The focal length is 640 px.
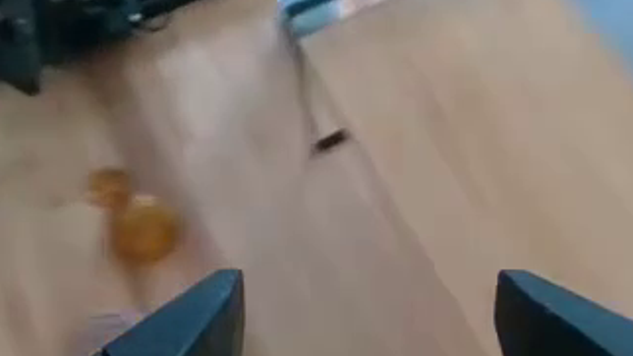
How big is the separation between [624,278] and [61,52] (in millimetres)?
572

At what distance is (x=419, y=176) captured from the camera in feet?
1.355

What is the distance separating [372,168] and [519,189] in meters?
0.094

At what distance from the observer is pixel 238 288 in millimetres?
102

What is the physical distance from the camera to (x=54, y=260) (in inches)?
22.30

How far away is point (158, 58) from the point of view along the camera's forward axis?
66.5cm

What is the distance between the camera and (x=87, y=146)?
621 millimetres

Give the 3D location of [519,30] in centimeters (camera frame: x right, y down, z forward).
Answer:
(14.7, -10.7, 45.9)

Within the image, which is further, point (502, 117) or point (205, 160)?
point (205, 160)

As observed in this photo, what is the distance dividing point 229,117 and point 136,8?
0.165 m

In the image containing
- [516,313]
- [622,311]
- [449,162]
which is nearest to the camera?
[516,313]

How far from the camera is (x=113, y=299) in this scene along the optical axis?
1.788 feet

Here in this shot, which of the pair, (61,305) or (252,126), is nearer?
(61,305)

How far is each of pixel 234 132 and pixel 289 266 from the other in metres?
0.148

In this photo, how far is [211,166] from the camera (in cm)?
59.9

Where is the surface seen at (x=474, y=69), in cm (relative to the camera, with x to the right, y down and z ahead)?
(11.1, -7.6, 44.6)

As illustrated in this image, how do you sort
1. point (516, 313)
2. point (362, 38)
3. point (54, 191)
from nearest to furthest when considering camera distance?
point (516, 313), point (362, 38), point (54, 191)

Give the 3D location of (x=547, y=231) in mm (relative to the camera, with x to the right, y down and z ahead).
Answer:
(140, 32, 385)

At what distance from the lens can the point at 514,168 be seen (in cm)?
40.7

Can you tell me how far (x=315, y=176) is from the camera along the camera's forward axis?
23.03 inches

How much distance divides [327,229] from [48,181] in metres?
0.271

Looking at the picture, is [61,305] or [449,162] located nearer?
[449,162]

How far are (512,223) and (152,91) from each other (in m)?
0.400
